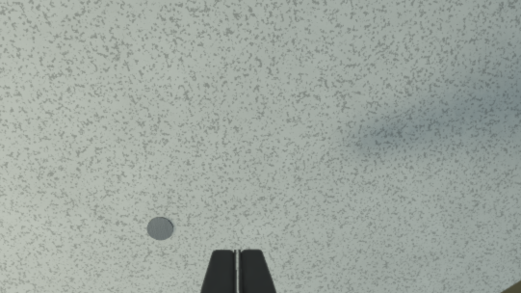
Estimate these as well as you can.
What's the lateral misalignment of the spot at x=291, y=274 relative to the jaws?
right by 5.1 cm

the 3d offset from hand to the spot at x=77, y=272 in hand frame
left by 13.6 cm; down by 9.4 cm; forward by 11.4 cm

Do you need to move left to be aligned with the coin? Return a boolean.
true

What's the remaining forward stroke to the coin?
about 11.6 cm

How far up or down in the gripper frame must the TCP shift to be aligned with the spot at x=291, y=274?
down by 10.5 cm

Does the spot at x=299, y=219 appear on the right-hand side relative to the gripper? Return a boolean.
true

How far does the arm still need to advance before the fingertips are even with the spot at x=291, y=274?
about 12.2 cm

